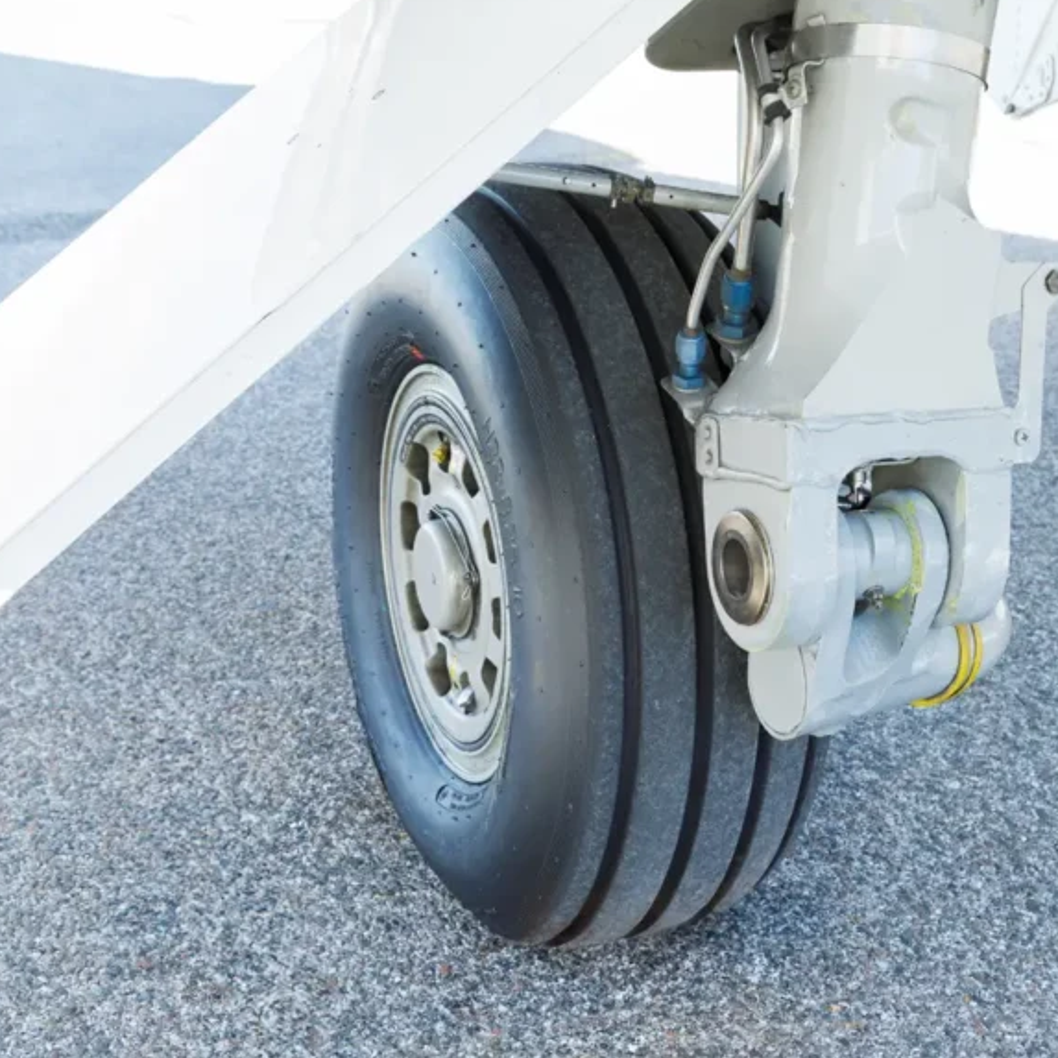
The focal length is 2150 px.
Operator: i need the depth for the metal clamp at x=890, y=45
No need to be exact. Tell me briefly.
Robot: 1.3 meters.
Operator: Actual length of the black rubber tire, please. No need to be exact. Tell me briefly.
Robot: close to 0.5 meters
Operator: The wheel rim — real length? No need to be exact. Tell me briefly.
Robot: Around 0.3 meters, longest side.
Operator: I want to know how far the black rubber tire is from the camera. No need to be exact. Answer in a sentence.
Robot: I'd say 1.5 meters.
